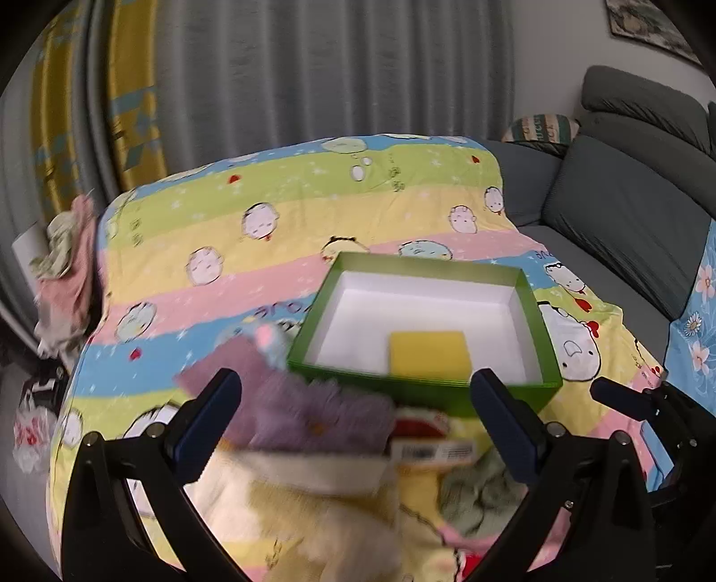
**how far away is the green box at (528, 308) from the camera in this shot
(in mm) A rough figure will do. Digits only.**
296

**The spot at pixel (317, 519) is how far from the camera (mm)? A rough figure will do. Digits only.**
134

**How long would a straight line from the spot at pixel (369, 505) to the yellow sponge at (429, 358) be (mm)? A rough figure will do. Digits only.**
172

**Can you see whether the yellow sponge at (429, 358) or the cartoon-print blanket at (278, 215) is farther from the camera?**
cartoon-print blanket

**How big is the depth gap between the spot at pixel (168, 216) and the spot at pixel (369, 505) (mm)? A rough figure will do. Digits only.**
283

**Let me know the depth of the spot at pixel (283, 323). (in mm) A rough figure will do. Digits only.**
371

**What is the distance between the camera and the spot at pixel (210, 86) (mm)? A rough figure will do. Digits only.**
570

